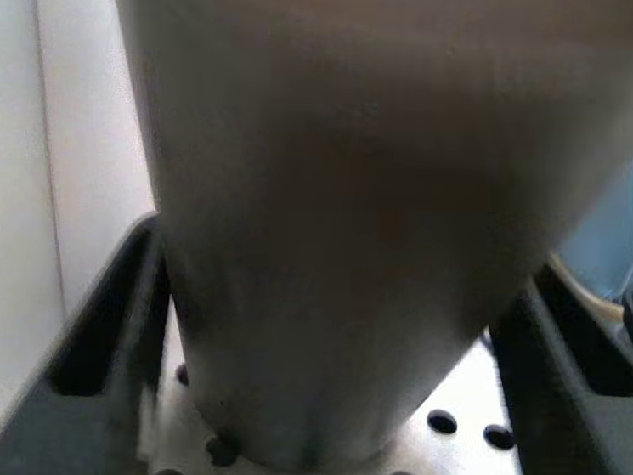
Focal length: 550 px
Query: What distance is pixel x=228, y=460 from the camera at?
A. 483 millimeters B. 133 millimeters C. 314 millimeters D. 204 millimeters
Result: B
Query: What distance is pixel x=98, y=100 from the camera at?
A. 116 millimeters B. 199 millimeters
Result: A
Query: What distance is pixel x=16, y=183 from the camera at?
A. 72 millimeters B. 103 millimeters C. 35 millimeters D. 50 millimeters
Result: B
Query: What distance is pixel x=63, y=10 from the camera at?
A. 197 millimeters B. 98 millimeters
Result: B
